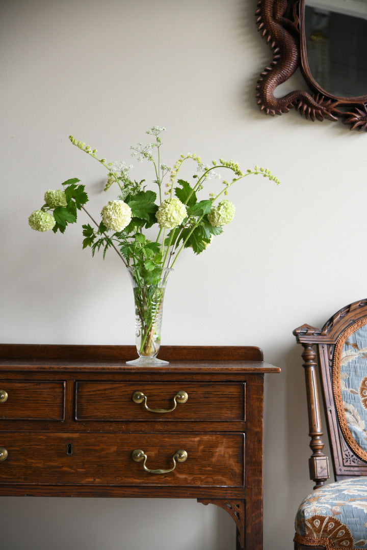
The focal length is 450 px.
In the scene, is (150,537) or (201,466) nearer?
(201,466)

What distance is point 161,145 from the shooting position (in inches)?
70.8

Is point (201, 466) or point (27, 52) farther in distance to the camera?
point (27, 52)

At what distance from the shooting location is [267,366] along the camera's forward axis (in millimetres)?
1348

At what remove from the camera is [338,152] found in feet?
5.93

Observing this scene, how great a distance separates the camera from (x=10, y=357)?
1712 mm

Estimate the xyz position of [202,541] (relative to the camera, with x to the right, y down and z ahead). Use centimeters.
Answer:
(7, 100, 170)

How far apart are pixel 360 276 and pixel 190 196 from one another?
0.75 meters

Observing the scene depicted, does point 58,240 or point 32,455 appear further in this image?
point 58,240

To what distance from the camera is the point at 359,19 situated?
1784 millimetres

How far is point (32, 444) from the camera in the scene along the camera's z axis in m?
1.31

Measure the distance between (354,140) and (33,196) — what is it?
1.30 m

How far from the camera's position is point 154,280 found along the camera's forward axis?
1.45 metres

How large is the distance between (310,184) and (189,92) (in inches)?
23.8

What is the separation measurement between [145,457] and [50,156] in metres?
1.21

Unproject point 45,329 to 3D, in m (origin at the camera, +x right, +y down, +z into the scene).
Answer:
(-0.54, 0.21, 1.78)

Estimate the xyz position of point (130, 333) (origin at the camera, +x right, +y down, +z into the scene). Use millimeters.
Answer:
(-205, 227, 1769)

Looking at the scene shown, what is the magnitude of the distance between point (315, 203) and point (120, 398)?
106cm

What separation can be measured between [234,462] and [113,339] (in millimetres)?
694

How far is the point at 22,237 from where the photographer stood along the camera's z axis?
1.82 m

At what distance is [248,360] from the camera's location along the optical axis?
1.66m
